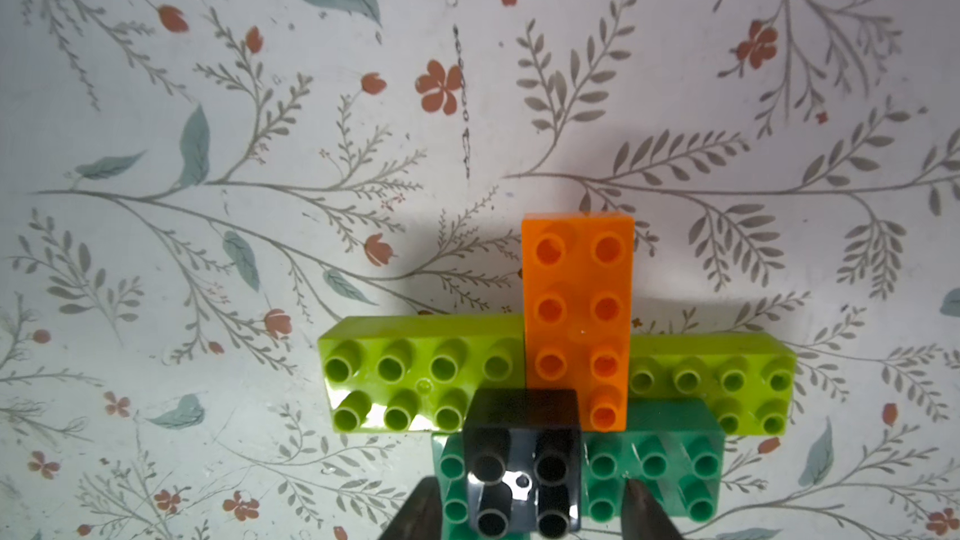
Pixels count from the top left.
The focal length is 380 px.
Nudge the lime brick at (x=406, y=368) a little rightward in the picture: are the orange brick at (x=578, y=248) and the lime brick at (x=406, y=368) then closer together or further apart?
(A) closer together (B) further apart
A
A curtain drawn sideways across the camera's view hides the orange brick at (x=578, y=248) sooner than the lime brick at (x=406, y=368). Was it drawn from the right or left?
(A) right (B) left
A
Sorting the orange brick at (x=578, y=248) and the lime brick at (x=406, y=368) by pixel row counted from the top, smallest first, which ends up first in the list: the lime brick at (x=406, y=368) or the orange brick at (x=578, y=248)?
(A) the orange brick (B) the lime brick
A
